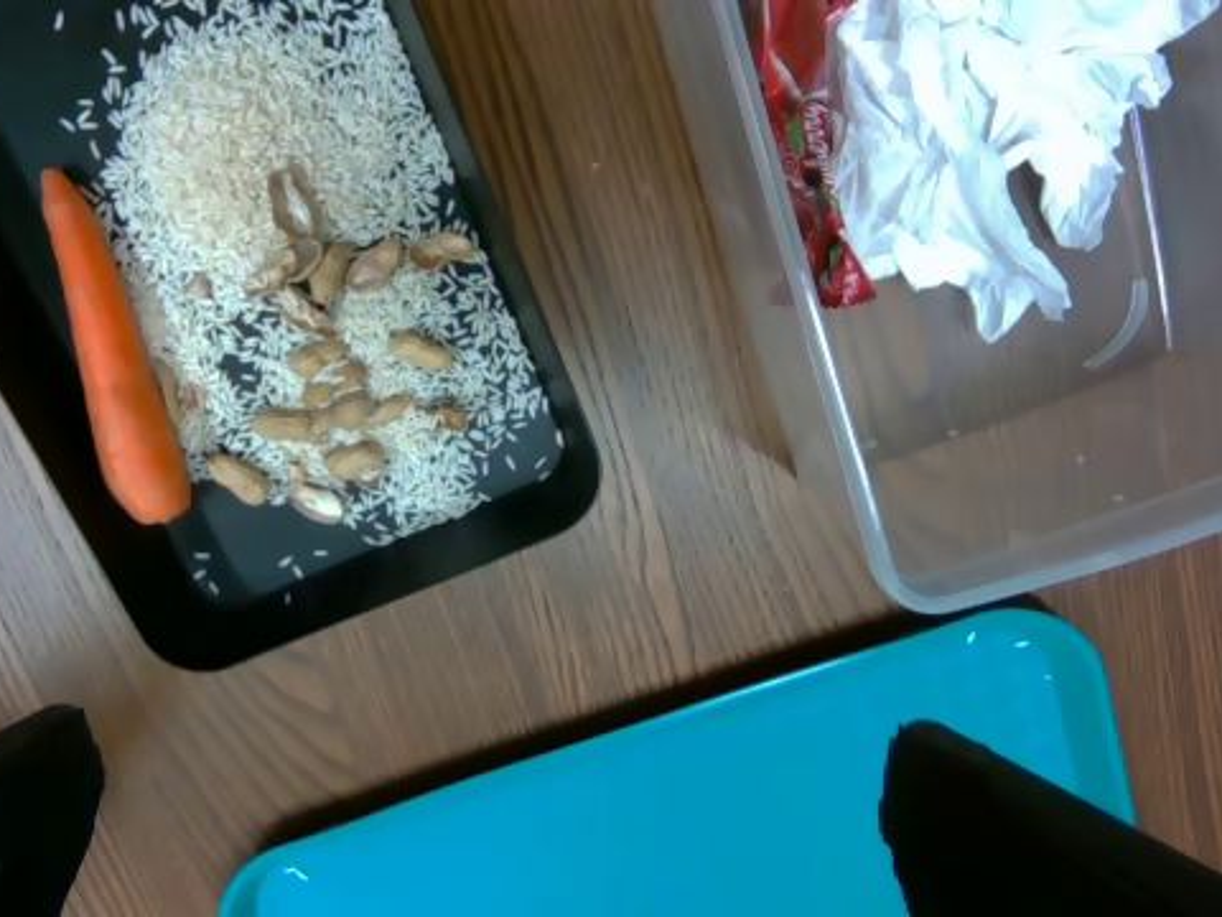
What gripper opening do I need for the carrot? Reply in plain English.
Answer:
The carrot: about 0.9 inches.
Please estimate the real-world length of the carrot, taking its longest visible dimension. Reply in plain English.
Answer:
close to 5.3 inches
